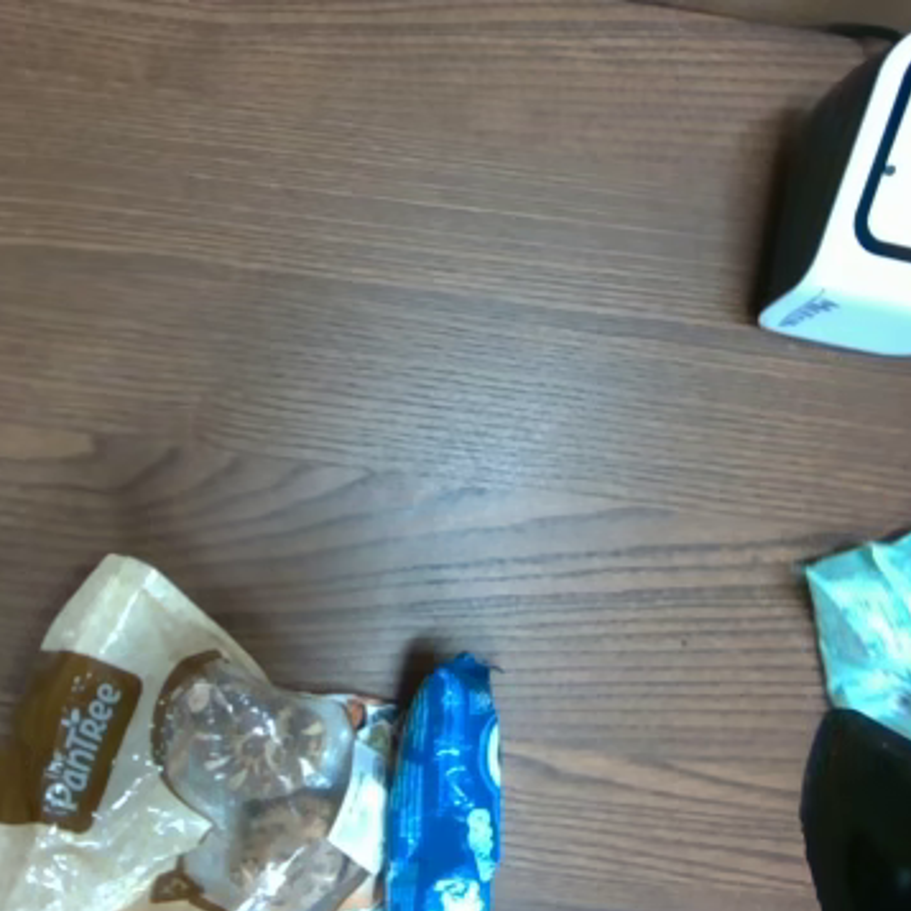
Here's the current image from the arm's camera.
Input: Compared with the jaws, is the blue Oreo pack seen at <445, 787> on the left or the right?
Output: right
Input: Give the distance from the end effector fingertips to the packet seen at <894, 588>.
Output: approximately 15.5 inches
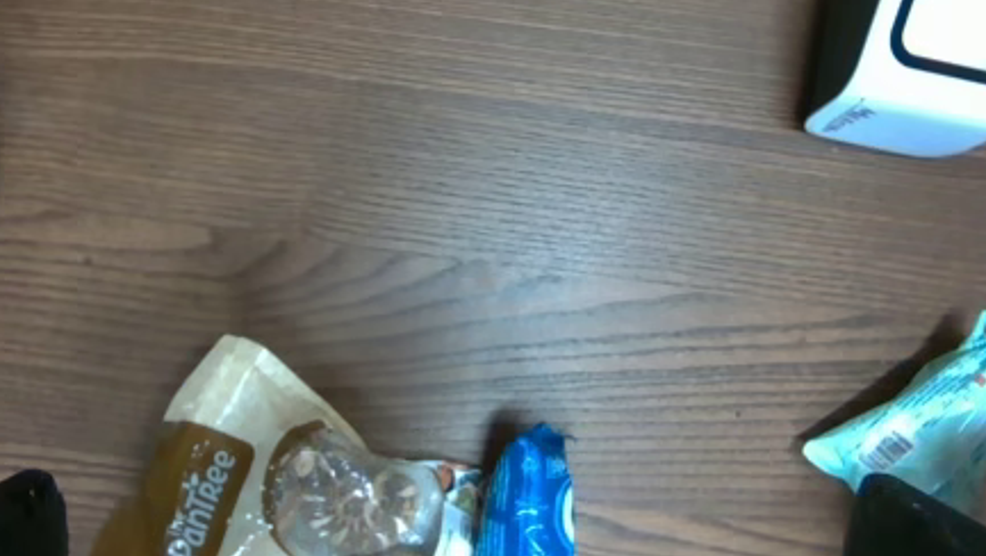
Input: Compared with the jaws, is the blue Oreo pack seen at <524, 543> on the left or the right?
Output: right
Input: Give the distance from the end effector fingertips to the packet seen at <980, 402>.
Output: approximately 15.7 inches
